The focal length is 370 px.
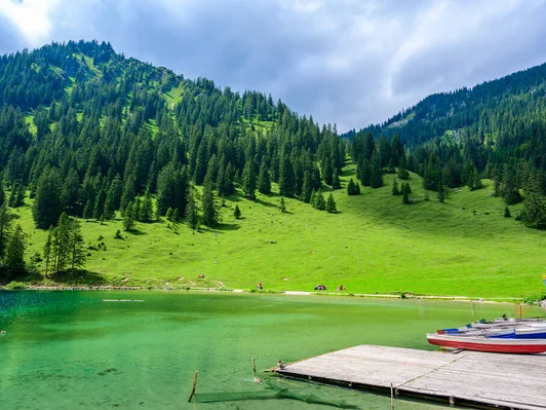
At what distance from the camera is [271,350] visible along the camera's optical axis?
28.9m

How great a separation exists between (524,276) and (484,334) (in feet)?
184

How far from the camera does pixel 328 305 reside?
62.0 m

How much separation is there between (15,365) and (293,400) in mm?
18901

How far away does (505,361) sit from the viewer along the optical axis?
2307 cm

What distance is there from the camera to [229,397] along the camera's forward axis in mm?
18248

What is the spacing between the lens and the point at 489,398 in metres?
16.1

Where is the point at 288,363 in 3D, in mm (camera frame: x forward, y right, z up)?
(24927, 1082, -10696)

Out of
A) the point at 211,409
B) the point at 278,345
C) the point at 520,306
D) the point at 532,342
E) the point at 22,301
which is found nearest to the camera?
the point at 211,409

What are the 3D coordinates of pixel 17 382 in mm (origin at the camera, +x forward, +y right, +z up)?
(20796, -14179, -9899)

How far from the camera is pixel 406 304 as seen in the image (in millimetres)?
61547

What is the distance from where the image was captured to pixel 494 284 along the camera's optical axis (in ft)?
235

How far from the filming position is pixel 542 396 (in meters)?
15.9

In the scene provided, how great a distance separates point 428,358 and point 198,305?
4467 centimetres

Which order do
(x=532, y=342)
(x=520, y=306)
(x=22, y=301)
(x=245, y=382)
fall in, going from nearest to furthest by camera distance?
(x=245, y=382) < (x=532, y=342) < (x=520, y=306) < (x=22, y=301)

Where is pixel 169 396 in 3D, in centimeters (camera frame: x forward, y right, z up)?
(1853, -514, -955)

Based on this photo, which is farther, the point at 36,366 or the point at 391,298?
the point at 391,298

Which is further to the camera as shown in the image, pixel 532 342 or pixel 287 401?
pixel 532 342

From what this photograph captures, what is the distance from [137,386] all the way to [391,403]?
521 inches

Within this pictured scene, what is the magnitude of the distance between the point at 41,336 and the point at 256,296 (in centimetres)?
4857

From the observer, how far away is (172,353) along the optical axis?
2778 centimetres

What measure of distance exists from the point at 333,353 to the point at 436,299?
5040cm

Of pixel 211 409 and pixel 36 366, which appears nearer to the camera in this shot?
pixel 211 409
